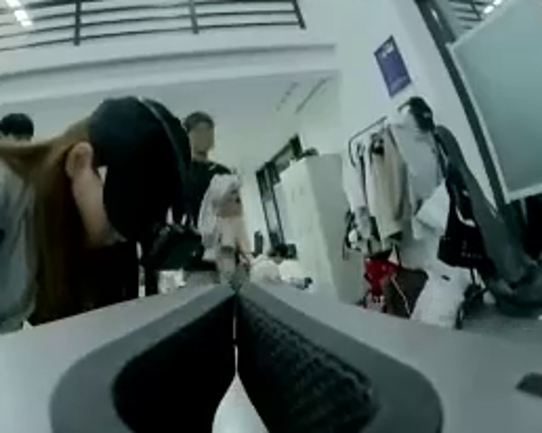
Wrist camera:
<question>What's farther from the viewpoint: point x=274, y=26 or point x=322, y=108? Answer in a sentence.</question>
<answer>The more distant is point x=322, y=108.</answer>
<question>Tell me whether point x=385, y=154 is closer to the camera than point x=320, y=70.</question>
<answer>Yep</answer>
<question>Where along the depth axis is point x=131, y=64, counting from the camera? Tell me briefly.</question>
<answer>8.6 feet.</answer>
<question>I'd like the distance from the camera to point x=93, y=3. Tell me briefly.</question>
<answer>Close to 9.2 feet.</answer>
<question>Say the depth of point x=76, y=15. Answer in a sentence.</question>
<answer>It's 8.8 feet away.</answer>
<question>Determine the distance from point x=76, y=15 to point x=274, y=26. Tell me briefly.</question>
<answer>roughly 7.7 feet</answer>
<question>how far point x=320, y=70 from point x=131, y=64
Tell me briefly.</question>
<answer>Close to 6.5 feet.</answer>
